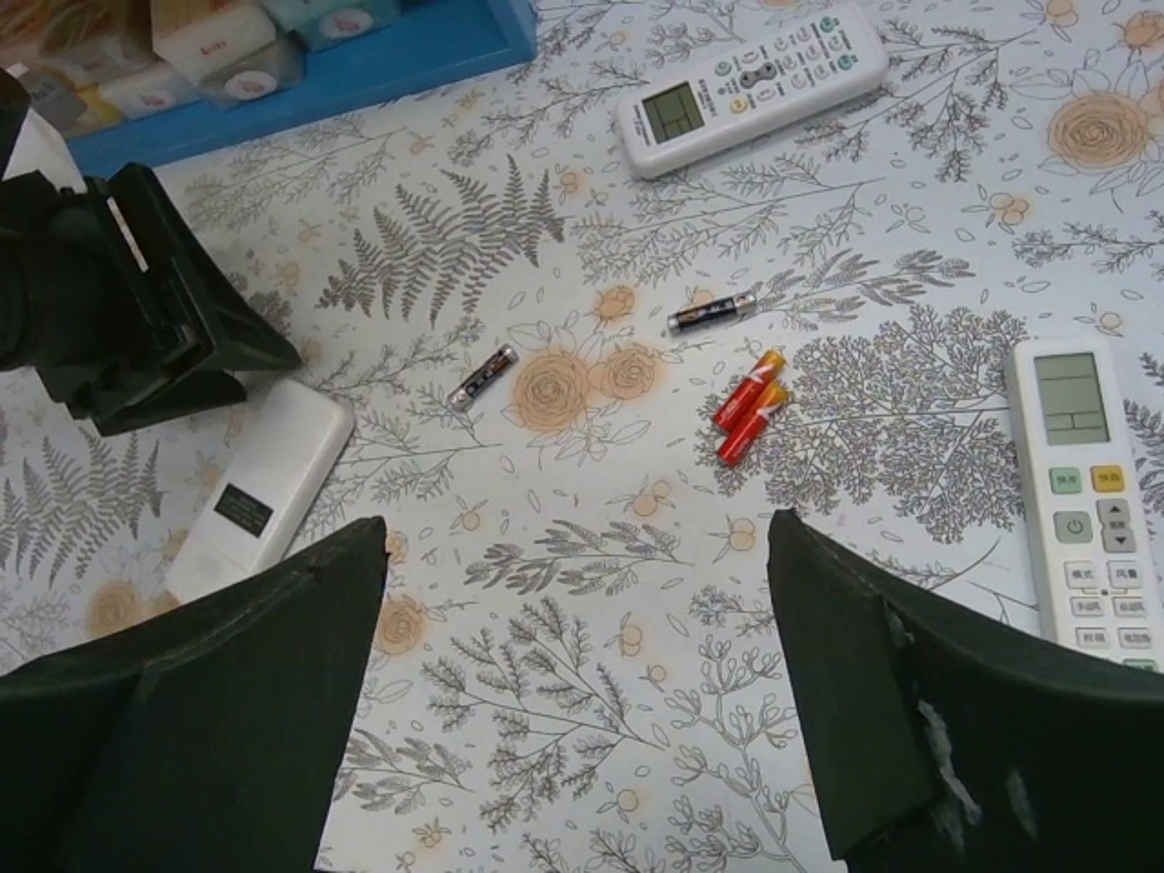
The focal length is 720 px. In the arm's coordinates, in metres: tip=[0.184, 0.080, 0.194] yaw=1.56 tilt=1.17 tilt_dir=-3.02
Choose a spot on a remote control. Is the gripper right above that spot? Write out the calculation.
Remote control: pixel (822, 62)
Going straight down, the gripper lands at: (700, 594)
Offset right in the image ~ 0.074 m
Offset up in the image ~ 0.251 m
Image right, in the arm's axes = (cos(yaw), sin(yaw)) = (cos(1.56), sin(1.56)) = (0.011, 1.000)
Image up, in the arm's axes = (-sin(yaw), cos(yaw)) = (-1.000, 0.011)
Move = offset right * image right + offset up * image up = 0.074 * (0.011, 1.000) + 0.251 * (-1.000, 0.011) = (-0.250, 0.077) m
Target = tip + move = (0.184, 0.080) + (-0.250, 0.077) = (-0.066, 0.157) m
Distance to move = sqrt((-0.250)**2 + 0.077**2) = 0.262 m
Lined up (within 0.02 m)? 0.262 >= 0.02, so no
